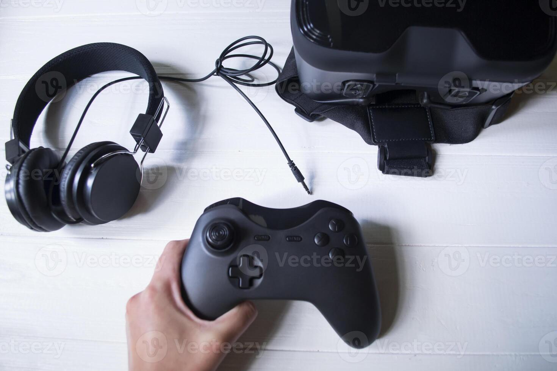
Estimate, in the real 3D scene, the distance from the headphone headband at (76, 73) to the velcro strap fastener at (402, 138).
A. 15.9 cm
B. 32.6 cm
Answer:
B
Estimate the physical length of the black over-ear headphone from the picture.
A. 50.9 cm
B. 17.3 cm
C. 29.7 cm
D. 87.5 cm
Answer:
B
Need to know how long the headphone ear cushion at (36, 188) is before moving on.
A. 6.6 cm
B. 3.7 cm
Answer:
A
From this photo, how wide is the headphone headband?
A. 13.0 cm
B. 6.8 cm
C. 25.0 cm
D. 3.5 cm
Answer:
A
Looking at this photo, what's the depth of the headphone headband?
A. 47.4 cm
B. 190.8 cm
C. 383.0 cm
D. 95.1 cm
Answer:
A
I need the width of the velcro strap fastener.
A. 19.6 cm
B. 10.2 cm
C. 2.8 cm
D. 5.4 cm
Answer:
D
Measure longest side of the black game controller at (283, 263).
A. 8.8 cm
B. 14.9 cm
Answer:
B
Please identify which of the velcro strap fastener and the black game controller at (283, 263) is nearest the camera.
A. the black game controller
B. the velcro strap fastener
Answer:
A
